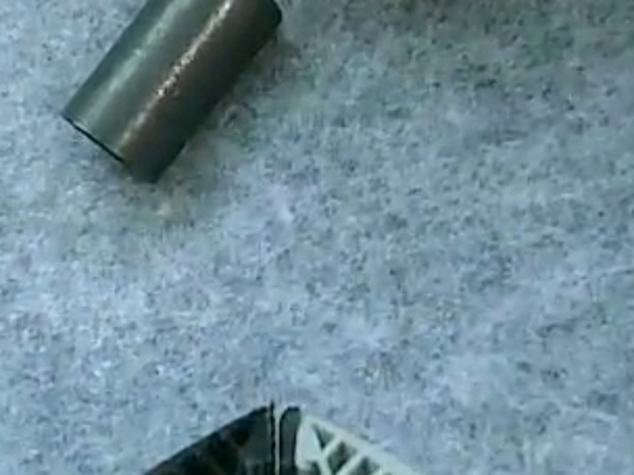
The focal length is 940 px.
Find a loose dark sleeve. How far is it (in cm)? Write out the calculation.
Location: (174, 57)
Opposite edges: (130, 24), (222, 96)
Apparent size = sqrt((222 - 130)**2 + (96 - 24)**2) = 117 px
Actual size ~ 1.7 cm
Distance from the camera = focal length * actual size / apparent size = 940 * 1.7 / 117 = 13.7 cm
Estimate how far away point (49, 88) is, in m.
0.156
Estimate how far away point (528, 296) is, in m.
0.139
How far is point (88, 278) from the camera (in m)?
0.151
